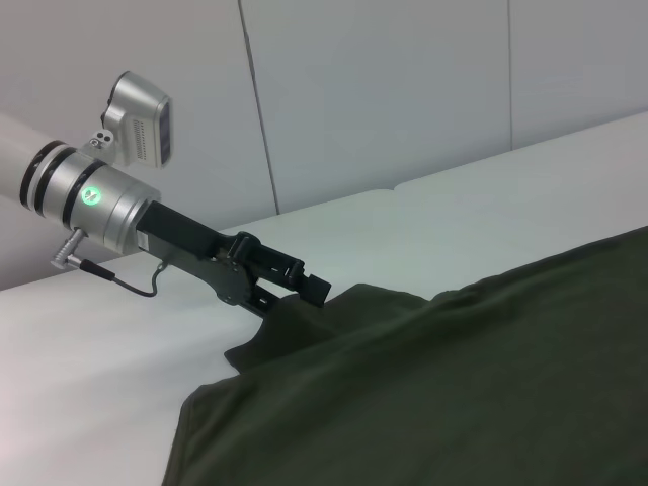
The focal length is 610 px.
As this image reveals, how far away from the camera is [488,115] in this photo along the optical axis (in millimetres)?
917

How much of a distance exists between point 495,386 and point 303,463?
0.442 ft

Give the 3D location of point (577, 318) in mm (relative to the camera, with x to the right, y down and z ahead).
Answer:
(188, 56, 471)

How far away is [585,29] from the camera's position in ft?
3.037

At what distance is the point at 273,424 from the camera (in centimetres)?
39.4

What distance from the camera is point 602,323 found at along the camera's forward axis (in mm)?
460

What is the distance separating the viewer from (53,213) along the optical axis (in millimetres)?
430

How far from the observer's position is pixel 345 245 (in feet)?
2.237

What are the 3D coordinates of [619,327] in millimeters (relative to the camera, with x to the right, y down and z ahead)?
(210, 60, 451)

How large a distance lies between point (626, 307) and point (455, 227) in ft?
0.778

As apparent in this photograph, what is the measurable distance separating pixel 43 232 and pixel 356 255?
0.383 meters

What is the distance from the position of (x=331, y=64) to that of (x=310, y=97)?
0.050 m

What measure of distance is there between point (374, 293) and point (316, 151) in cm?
32.8

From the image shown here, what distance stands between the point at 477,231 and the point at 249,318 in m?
0.269

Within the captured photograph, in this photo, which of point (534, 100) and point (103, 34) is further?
point (534, 100)

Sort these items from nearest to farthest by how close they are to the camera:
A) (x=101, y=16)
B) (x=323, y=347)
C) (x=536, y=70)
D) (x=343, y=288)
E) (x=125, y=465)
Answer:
(x=125, y=465) → (x=323, y=347) → (x=343, y=288) → (x=101, y=16) → (x=536, y=70)

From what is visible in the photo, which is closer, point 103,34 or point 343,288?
point 343,288

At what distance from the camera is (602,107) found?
0.993m

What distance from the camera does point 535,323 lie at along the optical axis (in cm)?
46.4

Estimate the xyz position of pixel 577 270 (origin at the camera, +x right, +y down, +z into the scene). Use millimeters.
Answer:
(217, 23, 543)

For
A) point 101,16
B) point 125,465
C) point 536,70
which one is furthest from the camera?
point 536,70

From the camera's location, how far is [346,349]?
17.77 inches

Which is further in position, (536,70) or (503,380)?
(536,70)
